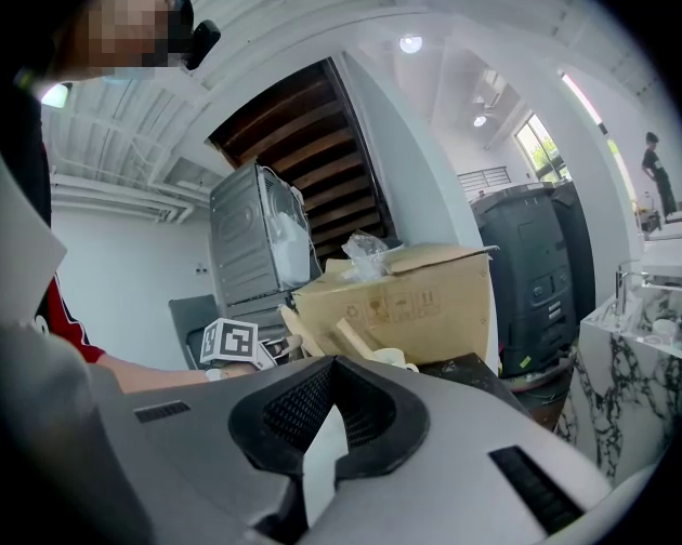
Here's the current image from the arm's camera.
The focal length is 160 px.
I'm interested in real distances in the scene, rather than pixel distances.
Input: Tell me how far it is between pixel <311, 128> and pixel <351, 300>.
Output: Approx. 165.8 centimetres
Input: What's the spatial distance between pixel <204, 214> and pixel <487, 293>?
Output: Approx. 318.0 centimetres
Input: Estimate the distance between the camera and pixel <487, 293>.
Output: Approx. 30.1 centimetres
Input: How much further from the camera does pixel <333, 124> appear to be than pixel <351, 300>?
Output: Approx. 84.7 centimetres
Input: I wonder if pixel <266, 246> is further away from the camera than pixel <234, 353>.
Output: Yep
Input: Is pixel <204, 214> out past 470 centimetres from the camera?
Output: Nope
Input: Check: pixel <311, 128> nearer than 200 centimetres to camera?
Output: Yep
